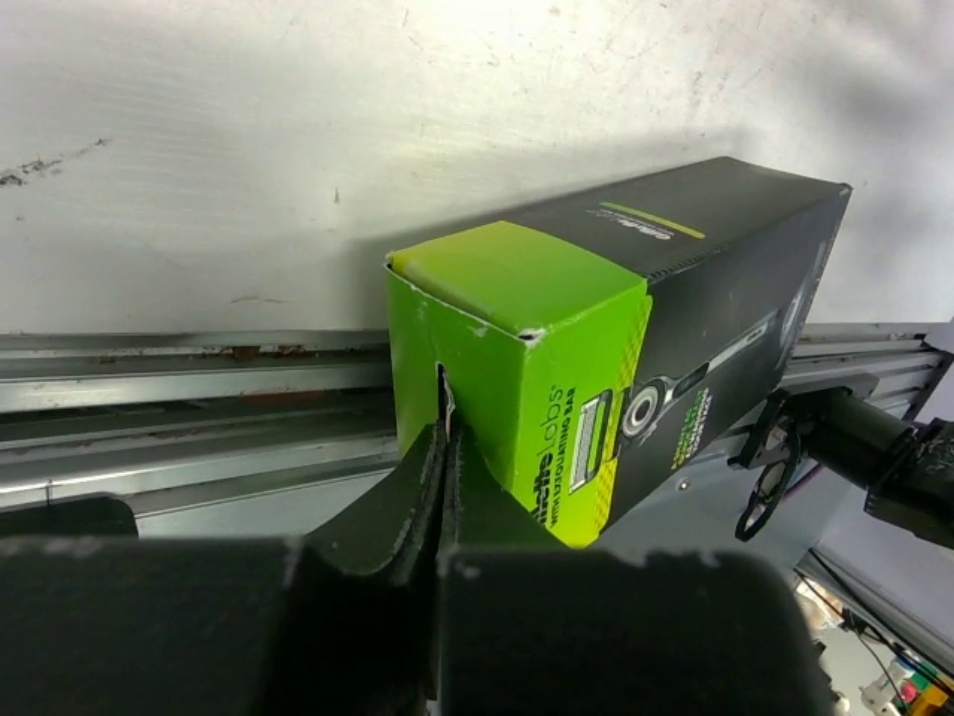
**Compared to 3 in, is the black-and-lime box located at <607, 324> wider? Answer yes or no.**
yes

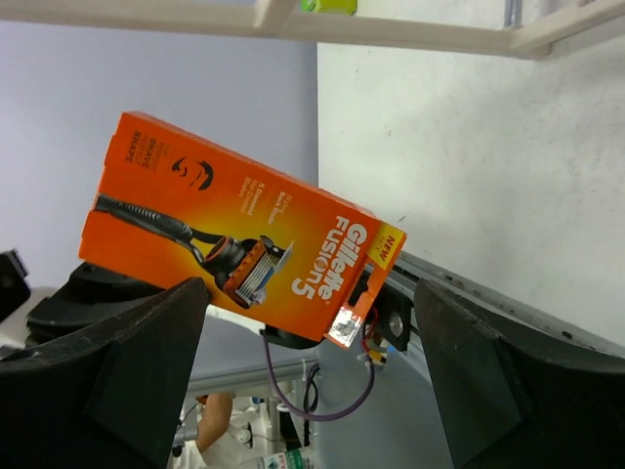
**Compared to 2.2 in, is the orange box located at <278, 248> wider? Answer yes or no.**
yes

